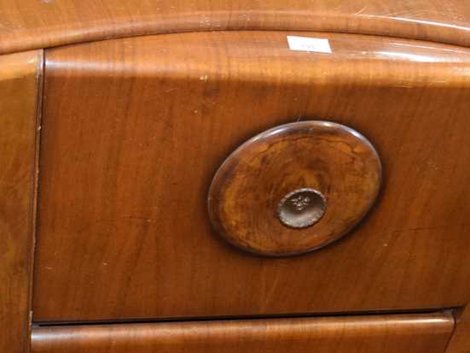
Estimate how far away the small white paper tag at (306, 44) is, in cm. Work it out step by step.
Opposite edges: (287, 43), (330, 46)
True size ≈ 3.8 cm
Apparent size = √((330 − 287)² + (46 − 43)²) = 43 px
Focal length ≈ 1000 px
Depth = focal length × true size ÷ apparent size = 1000 × 3.8 ÷ 43 = 88.4 cm
